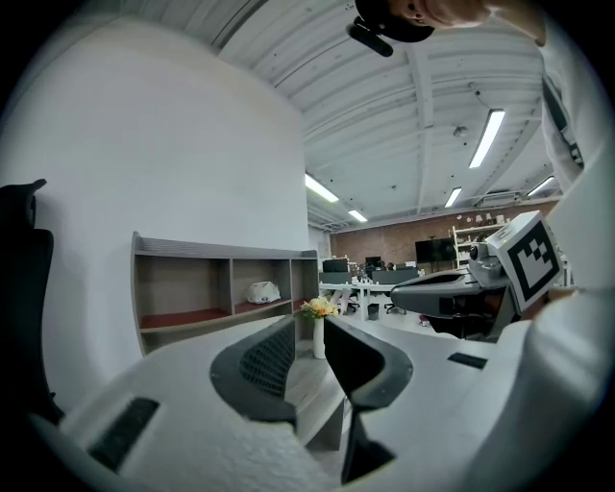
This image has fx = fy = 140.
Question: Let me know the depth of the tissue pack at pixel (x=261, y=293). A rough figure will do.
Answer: About 62 cm.

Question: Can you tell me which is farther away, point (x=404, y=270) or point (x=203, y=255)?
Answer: It's point (x=404, y=270).

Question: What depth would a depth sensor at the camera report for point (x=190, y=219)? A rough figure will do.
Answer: 47 cm or so.

